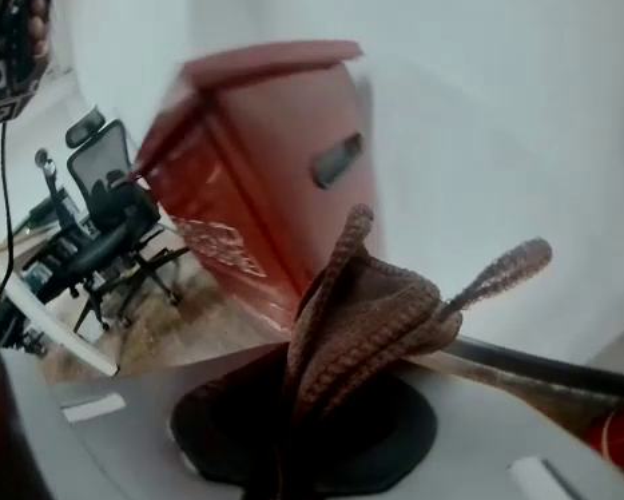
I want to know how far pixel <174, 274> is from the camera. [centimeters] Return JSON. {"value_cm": 103.7}
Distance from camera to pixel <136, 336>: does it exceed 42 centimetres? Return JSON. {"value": true}
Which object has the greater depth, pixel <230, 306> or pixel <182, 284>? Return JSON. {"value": "pixel <182, 284>"}
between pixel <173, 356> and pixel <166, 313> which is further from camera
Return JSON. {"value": "pixel <166, 313>"}
